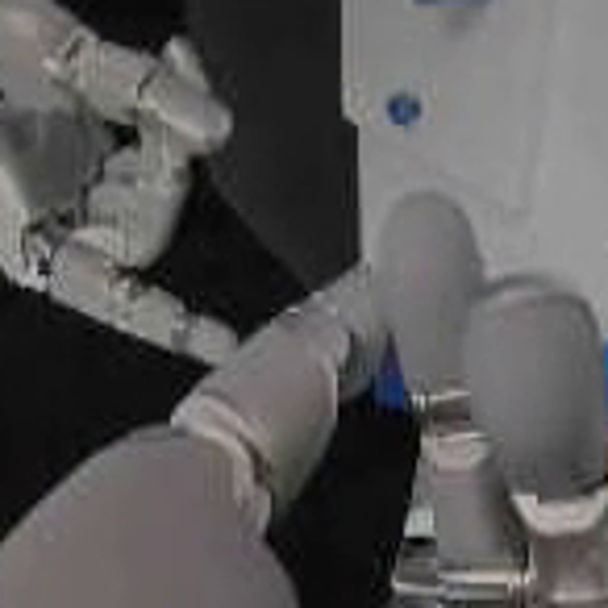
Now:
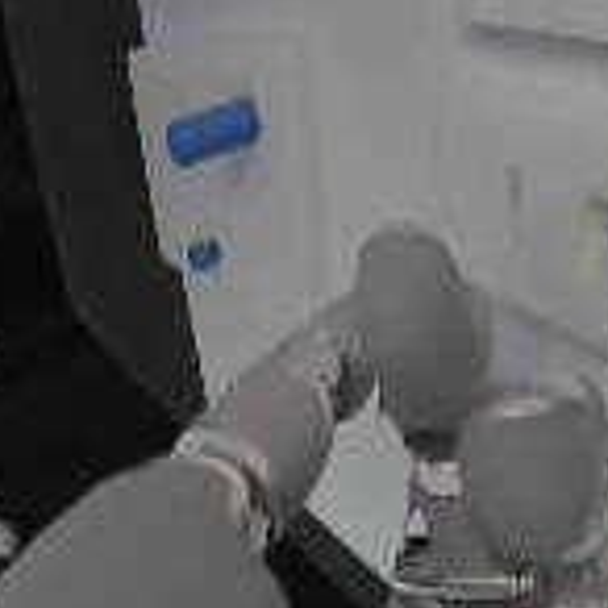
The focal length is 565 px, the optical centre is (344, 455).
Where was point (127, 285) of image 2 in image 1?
[286, 148]
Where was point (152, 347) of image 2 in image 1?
[304, 214]
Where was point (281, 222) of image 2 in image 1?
[504, 80]
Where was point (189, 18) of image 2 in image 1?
out of view
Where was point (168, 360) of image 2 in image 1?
[322, 227]
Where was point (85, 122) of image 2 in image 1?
out of view
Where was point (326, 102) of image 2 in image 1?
out of view
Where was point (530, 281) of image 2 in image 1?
out of view
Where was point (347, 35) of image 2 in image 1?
out of view
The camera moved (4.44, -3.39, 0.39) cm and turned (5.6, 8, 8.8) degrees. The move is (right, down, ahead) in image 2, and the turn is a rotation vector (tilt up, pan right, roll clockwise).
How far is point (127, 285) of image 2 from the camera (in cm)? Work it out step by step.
Same point in image 1: (286, 148)
Lens distortion: too large to triangulate
Estimated depth ≈ 45.8 cm
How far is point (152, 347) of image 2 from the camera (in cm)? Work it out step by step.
Same point in image 1: (304, 214)
Lens distortion: too large to triangulate
Estimated depth ≈ 47.3 cm
